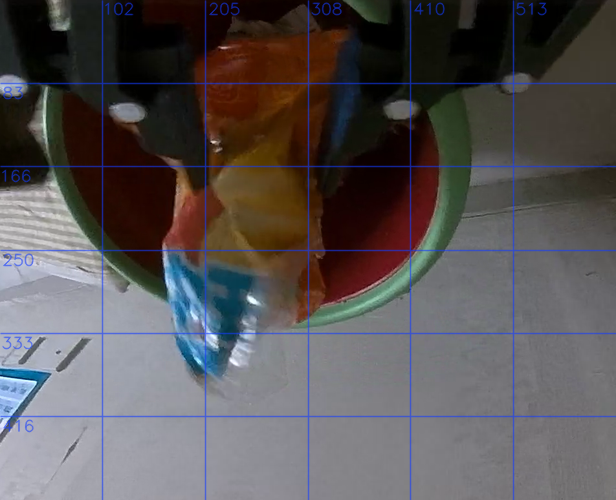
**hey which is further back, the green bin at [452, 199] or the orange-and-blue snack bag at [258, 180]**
the green bin

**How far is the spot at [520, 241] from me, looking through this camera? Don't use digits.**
forty-nine centimetres

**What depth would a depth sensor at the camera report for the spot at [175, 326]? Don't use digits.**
eleven centimetres

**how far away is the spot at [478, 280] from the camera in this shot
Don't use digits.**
forty-five centimetres

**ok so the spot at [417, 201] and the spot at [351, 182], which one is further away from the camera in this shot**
the spot at [351, 182]

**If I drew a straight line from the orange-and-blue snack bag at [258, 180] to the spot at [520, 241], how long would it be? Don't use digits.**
forty-nine centimetres

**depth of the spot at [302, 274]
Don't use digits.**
twelve centimetres

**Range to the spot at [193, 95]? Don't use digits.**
eight centimetres

